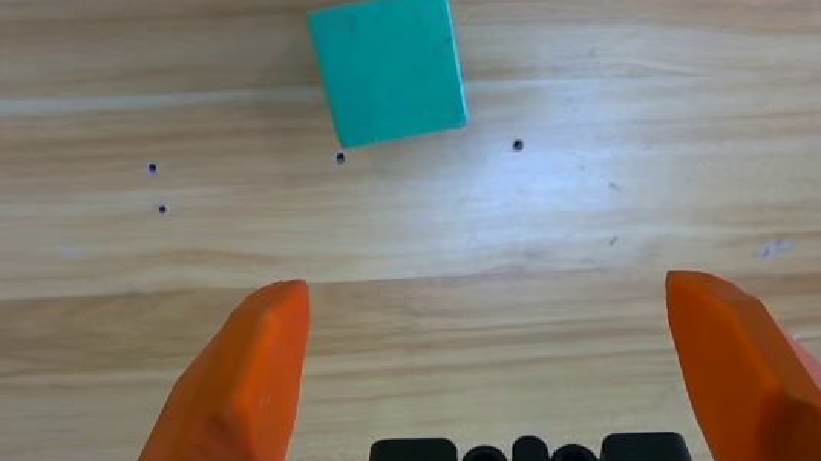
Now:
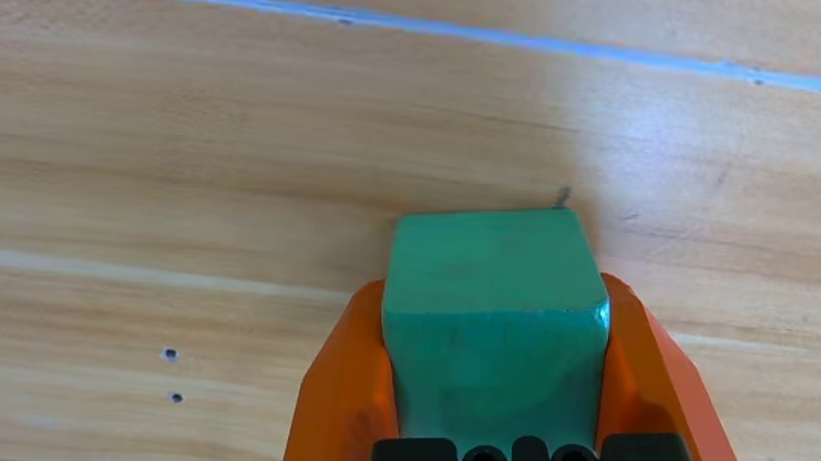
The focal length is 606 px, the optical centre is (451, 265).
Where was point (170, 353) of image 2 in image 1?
[152, 167]
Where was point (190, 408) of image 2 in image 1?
[176, 217]
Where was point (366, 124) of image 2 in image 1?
out of view
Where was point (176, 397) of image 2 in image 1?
[162, 209]
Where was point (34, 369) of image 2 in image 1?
[56, 203]
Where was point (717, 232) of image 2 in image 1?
out of view
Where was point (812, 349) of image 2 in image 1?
[606, 78]
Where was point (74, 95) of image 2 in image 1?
out of view
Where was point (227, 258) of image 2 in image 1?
[182, 76]
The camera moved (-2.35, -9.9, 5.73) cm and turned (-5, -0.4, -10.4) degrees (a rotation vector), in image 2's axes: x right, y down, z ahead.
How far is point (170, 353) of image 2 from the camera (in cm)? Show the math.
Same point in image 1: (152, 167)
Lens distortion: small
With the camera's turn undone = (152, 167) rotated by (5, 0.4, 10.4) degrees = (179, 59)
Disparity in y = 59 - 353 = -294 px
Pixels from centre = 59 - 265 = -206 px
Depth = (focal length · move down - pixels from centre · move ahead) / disparity = (606 · (-9.9) - (-206) · 5.73) / (-294) = (-5999.4 - (-1180.38)) / (-294) = -4819.02 / (-294) = 16.4 cm
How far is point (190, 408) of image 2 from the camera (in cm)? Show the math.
Same point in image 1: (176, 217)
Lens distortion: small
With the camera's turn undone = (176, 217) rotated by (5, 0.4, 10.4) degrees = (195, 114)
Disparity in y = 114 - 408 = -294 px
Pixels from centre = 114 - 265 = -151 px
Depth = (focal length · move down - pixels from centre · move ahead) / disparity = (606 · (-9.9) - (-151) · 5.73) / (-294) = (-5999.4 - (-865.23)) / (-294) = -5134.17 / (-294) = 17.5 cm
